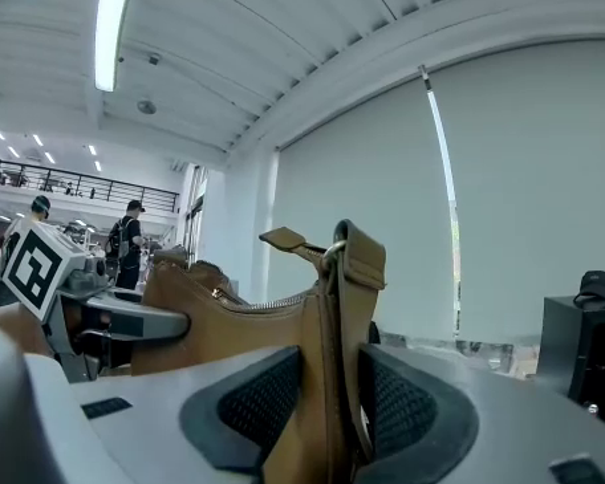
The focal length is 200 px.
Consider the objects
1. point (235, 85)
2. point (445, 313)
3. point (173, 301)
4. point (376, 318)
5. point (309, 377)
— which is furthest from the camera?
point (235, 85)

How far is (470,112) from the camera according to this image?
84.1cm

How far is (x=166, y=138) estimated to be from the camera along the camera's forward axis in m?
2.36

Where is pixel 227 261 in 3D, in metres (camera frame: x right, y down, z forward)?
(-0.980, 0.256, 2.578)

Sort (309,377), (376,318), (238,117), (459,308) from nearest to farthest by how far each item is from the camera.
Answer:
1. (309,377)
2. (459,308)
3. (376,318)
4. (238,117)

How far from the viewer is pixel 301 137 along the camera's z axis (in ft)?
6.72

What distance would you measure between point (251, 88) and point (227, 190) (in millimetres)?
1468

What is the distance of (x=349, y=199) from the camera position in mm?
1494

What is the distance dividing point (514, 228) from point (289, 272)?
1735 millimetres

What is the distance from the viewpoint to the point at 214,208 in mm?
3263

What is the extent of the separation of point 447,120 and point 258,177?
191.2 centimetres

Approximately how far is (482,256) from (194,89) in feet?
9.47

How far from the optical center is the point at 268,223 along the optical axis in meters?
2.26

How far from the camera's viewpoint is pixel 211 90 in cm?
181.7

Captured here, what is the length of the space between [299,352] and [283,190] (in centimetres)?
216.9

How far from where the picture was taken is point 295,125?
6.561ft

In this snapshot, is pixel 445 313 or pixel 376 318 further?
pixel 376 318

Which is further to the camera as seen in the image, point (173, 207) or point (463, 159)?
point (173, 207)

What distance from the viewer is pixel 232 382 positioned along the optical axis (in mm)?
66

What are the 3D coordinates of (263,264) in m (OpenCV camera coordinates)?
(-0.428, 0.244, 2.181)

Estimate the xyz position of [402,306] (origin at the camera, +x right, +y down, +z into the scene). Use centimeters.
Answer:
(61.3, 40.9, 110.7)

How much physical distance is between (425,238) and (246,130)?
2557mm

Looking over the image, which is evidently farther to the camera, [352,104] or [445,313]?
[352,104]
